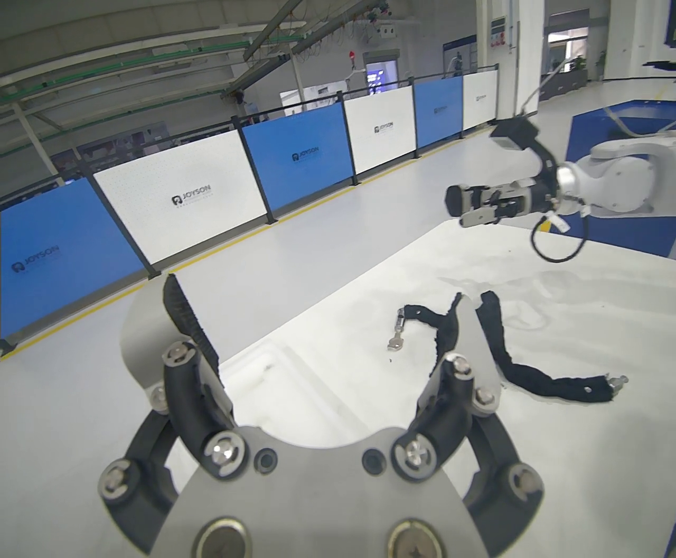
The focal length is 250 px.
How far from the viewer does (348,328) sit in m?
0.52

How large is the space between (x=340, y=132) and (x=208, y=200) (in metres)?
1.93

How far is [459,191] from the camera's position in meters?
0.40

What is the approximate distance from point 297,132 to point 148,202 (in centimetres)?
180.7

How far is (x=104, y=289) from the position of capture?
7.897 ft

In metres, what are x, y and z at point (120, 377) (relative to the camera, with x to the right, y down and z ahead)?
(-1.254, 0.584, 1.498)

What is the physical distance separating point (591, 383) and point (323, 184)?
11.271 feet

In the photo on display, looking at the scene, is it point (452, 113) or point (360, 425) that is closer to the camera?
point (360, 425)

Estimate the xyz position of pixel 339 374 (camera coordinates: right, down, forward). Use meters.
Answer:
(0.028, 0.156, 0.432)

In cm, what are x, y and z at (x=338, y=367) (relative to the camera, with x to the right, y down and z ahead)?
(2.7, 14.9, 44.5)

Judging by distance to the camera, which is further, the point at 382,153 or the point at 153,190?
the point at 382,153

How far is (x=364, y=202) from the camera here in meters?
3.06

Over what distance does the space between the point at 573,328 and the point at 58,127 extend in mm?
7006

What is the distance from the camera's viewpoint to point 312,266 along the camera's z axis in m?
2.06

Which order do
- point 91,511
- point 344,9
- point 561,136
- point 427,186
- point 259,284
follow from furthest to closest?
point 344,9
point 561,136
point 427,186
point 259,284
point 91,511

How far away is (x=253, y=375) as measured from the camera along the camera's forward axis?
16.76 inches

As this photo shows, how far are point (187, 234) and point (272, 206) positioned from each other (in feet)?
3.36

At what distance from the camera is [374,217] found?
2.58 m

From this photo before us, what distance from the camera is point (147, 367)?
0.266 feet

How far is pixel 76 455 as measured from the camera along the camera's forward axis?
3.634 feet

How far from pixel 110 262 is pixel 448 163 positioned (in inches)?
172.47

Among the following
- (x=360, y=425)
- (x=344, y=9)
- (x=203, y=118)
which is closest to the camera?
(x=360, y=425)

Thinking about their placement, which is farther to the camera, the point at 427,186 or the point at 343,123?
the point at 343,123
